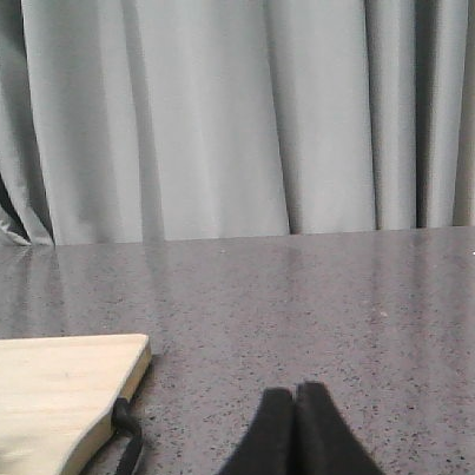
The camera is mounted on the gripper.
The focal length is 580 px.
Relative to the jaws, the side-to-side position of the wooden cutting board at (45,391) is 14.3 centimetres to the left.
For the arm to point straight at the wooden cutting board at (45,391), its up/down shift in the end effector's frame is 11.0 centimetres down.
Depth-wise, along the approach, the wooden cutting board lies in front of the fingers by 18.9 centimetres.
